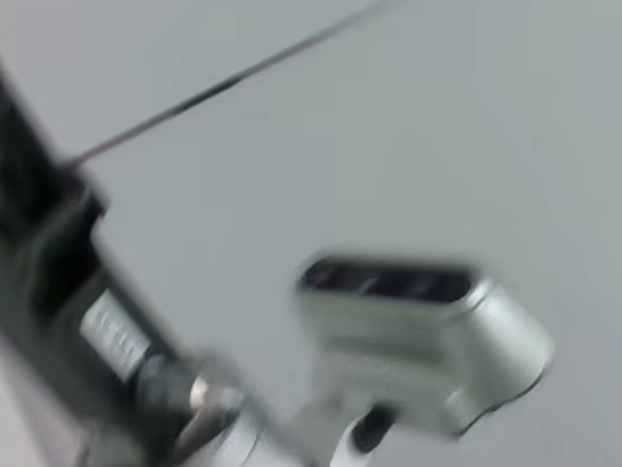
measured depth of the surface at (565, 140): 71.4 cm
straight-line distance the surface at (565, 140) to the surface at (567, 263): 7.3 cm
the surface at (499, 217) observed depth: 71.6 cm
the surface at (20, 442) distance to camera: 67.3 cm
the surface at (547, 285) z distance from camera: 72.2 cm
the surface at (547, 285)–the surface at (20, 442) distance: 31.4 cm
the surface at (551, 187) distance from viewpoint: 71.6 cm
